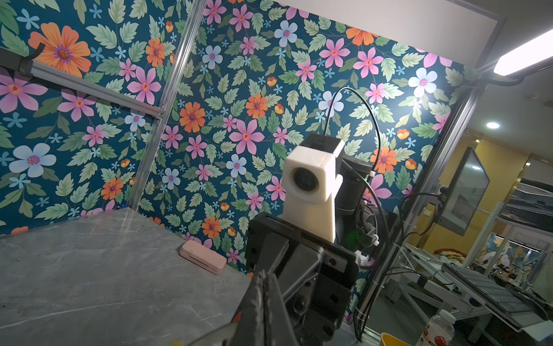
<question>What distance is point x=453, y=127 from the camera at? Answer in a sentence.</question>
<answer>Point x=453, y=127 has a depth from the camera of 62.7 cm.</answer>
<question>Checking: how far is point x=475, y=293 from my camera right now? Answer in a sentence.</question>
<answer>The depth of point x=475, y=293 is 44.9 cm.</answer>
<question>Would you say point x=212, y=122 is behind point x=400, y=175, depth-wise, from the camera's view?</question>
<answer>yes</answer>
